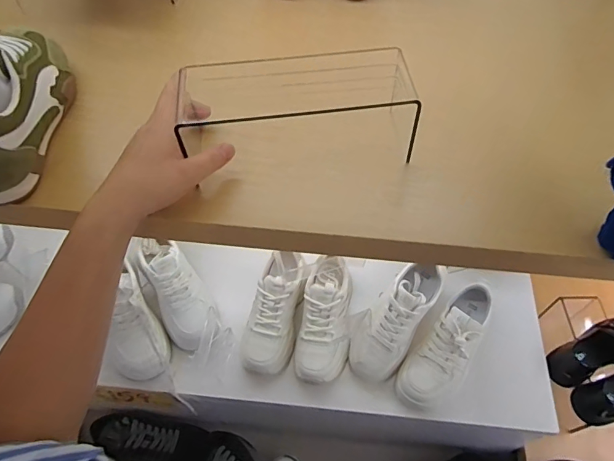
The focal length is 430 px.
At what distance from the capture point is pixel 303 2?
593mm

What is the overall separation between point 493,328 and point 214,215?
0.566 meters

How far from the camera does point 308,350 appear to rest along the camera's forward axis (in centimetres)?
71.8

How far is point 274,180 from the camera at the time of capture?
1.464 ft

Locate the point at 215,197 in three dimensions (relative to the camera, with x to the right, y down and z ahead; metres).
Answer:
(-0.089, -0.032, 0.423)

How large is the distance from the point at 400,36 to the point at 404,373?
1.712 ft

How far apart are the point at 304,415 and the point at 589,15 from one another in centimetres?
95.6

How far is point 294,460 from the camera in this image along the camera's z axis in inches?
33.96

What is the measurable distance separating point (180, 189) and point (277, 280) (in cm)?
36.8

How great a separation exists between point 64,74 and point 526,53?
55.8 centimetres

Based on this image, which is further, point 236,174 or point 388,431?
point 388,431

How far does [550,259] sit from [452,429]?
26.99 inches

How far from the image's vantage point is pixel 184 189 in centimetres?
38.9

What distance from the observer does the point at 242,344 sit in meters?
0.752

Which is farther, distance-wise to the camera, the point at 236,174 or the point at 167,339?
the point at 167,339

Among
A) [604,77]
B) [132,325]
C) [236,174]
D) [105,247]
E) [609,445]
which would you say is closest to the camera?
[105,247]

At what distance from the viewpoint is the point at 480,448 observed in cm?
87.7

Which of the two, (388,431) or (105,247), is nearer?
(105,247)

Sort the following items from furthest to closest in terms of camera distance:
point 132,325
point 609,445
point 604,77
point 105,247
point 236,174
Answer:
point 609,445, point 132,325, point 604,77, point 236,174, point 105,247

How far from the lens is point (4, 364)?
35.0cm

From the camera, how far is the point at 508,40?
556 mm

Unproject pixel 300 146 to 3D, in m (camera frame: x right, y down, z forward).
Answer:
(-0.006, -0.088, 0.454)

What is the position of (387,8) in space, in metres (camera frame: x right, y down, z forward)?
(0.110, -0.303, 0.577)
